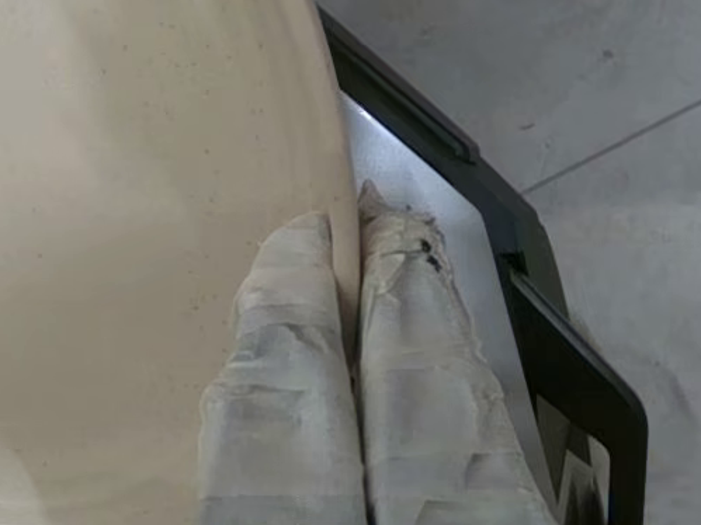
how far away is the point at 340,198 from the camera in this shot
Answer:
0.132 m, roughly.
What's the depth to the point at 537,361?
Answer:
The depth is 0.460 m.
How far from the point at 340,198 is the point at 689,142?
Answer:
Somewhere around 0.540 m.
